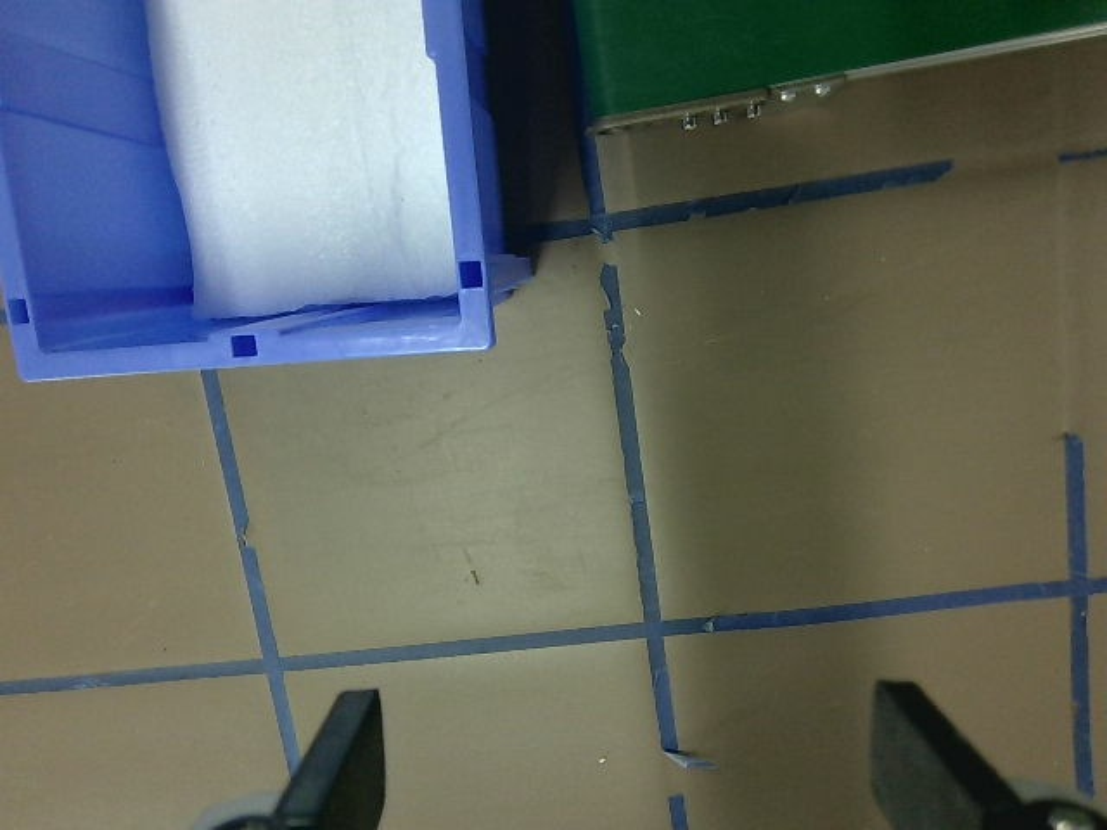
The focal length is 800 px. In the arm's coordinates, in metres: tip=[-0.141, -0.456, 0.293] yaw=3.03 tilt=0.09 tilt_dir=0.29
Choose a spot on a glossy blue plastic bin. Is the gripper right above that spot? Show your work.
Glossy blue plastic bin: pixel (94, 237)
Where the gripper would land: (627, 441)
Gap right in the picture ≈ -0.237 m
Gap up in the picture ≈ 0.111 m
Picture right, in the arm's axes = (cos(yaw), sin(yaw)) = (cos(3.03), sin(3.03)) = (-0.994, 0.111)
Picture up, in the arm's axes = (-sin(yaw), cos(yaw)) = (-0.111, -0.994)
Move = gap right × picture right + gap up × picture up = -0.237 × (-0.994, 0.111) + 0.111 × (-0.111, -0.994) = (0.223, -0.137) m
Target = tip + move = (-0.141, -0.456) + (0.223, -0.137) = (0.082, -0.593) m
Length of the move = √(0.223² + (-0.137)²) = 0.262 m
Lined up (within 0.02 m)? 0.262 ≥ 0.02, so no
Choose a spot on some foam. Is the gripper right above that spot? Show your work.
Foam: pixel (301, 121)
Where the gripper would land: (627, 441)
Gap right in the picture ≈ -0.159 m
Gap up in the picture ≈ 0.170 m
Picture right, in the arm's axes = (cos(yaw), sin(yaw)) = (cos(3.03), sin(3.03)) = (-0.994, 0.111)
Picture up, in the arm's axes = (-sin(yaw), cos(yaw)) = (-0.111, -0.994)
Move = gap right × picture right + gap up × picture up = -0.159 × (-0.994, 0.111) + 0.170 × (-0.111, -0.994) = (0.139, -0.187) m
Target = tip + move = (-0.141, -0.456) + (0.139, -0.187) = (-0.002, -0.643) m
Length of the move = √(0.139² + (-0.187)²) = 0.233 m
Lined up (within 0.02 m)? 0.233 ≥ 0.02, so no
